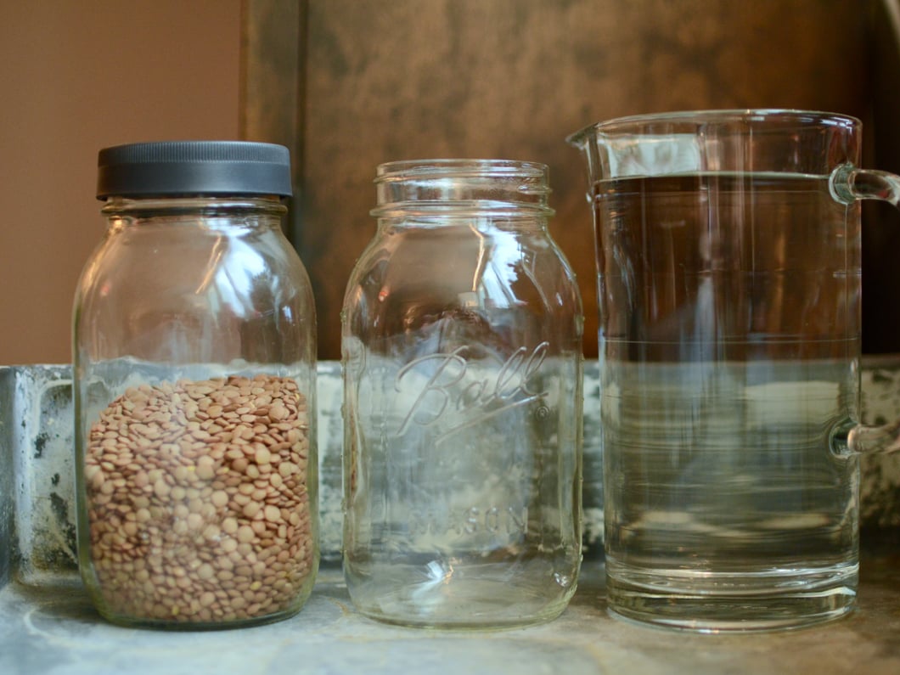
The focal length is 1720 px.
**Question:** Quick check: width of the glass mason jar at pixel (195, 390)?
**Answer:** 94 mm

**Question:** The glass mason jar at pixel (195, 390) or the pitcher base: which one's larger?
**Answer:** The glass mason jar

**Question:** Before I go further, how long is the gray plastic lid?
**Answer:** 74 mm

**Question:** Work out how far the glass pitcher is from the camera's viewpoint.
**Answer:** 665 mm

